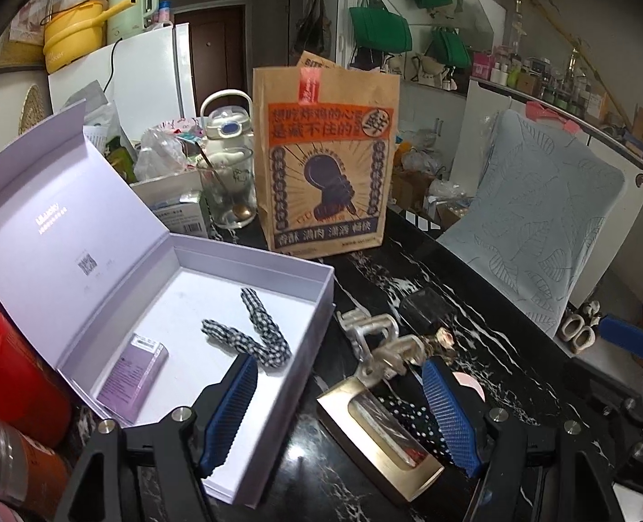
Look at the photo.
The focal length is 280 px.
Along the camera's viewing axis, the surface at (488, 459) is 5.0 centimetres out.
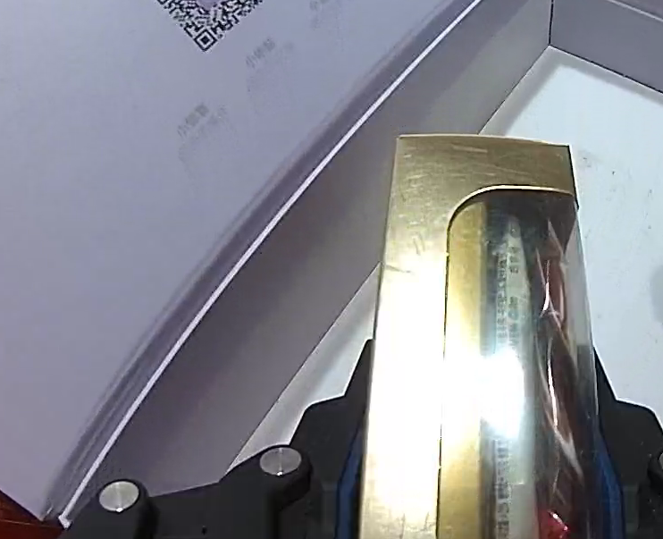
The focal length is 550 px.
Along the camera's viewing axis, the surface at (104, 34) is 10.0 centimetres out.
